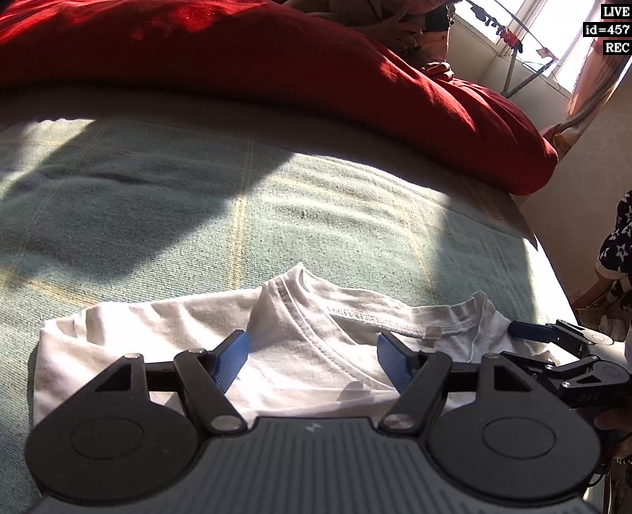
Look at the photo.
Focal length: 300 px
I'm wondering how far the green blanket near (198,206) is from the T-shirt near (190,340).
106 mm
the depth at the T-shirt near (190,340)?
137 mm
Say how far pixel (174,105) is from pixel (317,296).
279 mm
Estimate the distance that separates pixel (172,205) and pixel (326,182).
144 mm
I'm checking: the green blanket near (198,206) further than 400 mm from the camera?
No
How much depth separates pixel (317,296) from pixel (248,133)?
101 mm
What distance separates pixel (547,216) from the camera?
1214 mm
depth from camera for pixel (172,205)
193 mm
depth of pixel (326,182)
273 mm
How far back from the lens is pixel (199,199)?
205 mm
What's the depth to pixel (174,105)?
277 mm
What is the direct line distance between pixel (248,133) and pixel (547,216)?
1646 mm
